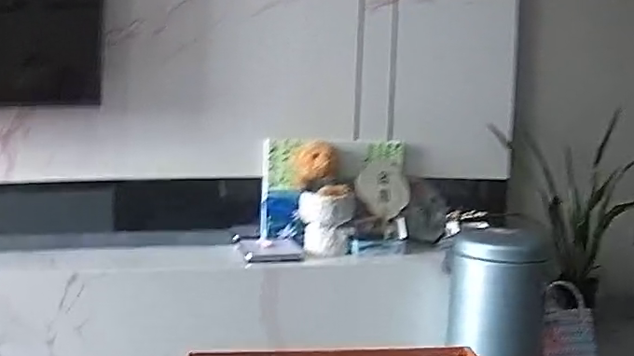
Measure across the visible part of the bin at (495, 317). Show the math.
Real size ≈ 23.2 cm
Opposite edges: (450, 305), (543, 312)
Size in the image = √((543 - 450)² + (312 - 305)²) = 93 px
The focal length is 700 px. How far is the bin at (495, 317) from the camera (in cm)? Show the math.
Depth = focal length · real size / size in the image = 700 · 23.2 / 93 = 174.6 cm
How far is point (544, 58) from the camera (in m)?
2.075
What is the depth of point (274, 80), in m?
1.838
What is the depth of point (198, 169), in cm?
182.9
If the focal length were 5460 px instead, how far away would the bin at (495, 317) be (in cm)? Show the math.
Depth = focal length · real size / size in the image = 5460 · 23.2 / 93 = 1362.1 cm
